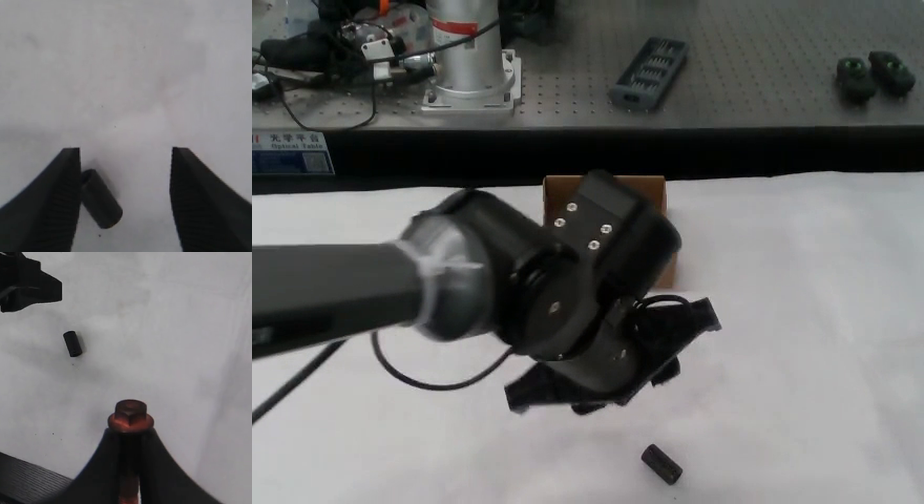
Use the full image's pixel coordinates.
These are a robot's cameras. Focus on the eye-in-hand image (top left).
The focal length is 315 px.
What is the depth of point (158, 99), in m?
0.218
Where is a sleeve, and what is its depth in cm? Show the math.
Position in the image: (100, 199)
Opposite edges: (85, 207), (110, 190)
Size in pixels = sqrt((110 - 85)**2 + (207 - 190)**2) = 30 px
Actual size ~ 1.8 cm
Depth = focal length * actual size / size in pixels = 315 * 1.8 / 30 = 18.9 cm
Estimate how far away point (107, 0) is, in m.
0.201
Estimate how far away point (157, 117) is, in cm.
21.8
